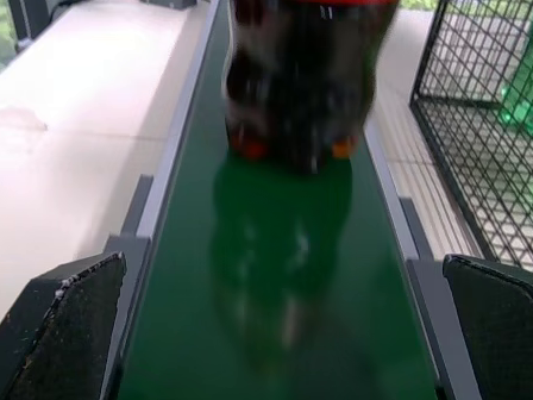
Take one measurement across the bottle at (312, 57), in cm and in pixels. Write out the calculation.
Actual span: about 6.0 cm
Endpoints: (228, 55), (378, 60)
Span in pixels = sqrt((378 - 228)^2 + (60 - 55)^2) = 150 px
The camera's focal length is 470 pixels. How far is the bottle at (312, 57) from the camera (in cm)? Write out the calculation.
Distance = focal length * actual span / span in pixels = 470 * 6.0 / 150 = 18.8 cm
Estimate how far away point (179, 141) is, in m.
0.20
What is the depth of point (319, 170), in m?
0.19
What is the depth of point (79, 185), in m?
0.28
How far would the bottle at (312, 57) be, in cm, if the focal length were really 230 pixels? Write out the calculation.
Distance = focal length * actual span / span in pixels = 230 * 6.0 / 150 = 9.2 cm
